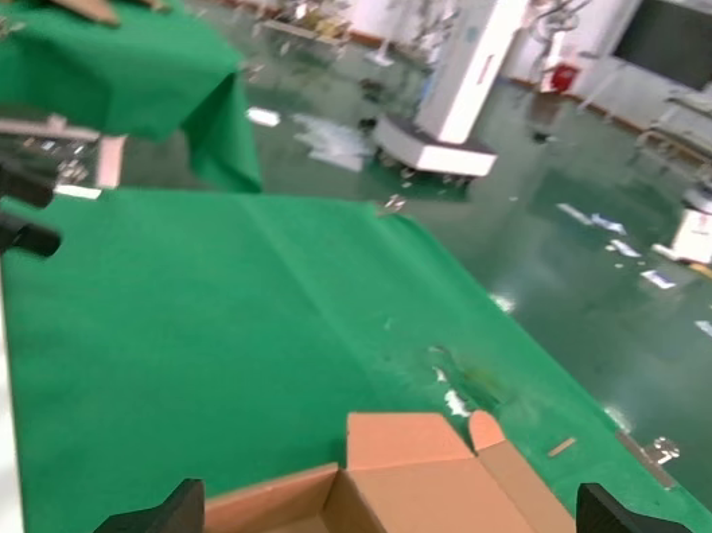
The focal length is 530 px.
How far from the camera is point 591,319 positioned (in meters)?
2.503

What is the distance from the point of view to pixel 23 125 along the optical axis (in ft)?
6.043

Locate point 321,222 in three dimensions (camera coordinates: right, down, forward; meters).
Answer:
(-0.051, -0.064, 0.773)

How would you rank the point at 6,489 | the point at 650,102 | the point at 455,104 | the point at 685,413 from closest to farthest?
1. the point at 6,489
2. the point at 685,413
3. the point at 455,104
4. the point at 650,102

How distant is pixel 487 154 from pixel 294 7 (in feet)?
9.700

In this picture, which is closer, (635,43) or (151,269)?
(151,269)

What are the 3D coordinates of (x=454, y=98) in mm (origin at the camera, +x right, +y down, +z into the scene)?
(527, -898, 2826)

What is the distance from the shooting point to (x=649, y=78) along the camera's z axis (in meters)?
5.674

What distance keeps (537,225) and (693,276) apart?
3.573 ft

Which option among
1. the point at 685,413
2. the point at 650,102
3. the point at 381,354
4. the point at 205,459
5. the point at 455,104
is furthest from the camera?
the point at 650,102

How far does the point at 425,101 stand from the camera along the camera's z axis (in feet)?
9.809

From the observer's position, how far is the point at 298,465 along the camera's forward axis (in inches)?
16.72

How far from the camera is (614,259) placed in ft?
10.450

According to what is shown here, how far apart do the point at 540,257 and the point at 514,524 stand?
2.613m

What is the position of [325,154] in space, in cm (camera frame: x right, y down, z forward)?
(-18.1, -65.9, 310.7)

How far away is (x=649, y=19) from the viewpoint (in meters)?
5.596

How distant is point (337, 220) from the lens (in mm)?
794

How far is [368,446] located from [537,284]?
7.836 ft

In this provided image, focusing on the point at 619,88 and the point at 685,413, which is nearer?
the point at 685,413

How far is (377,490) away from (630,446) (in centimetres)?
36.3

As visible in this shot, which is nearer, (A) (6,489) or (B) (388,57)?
(A) (6,489)

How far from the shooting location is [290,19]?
512.8cm

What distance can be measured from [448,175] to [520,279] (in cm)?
99.9
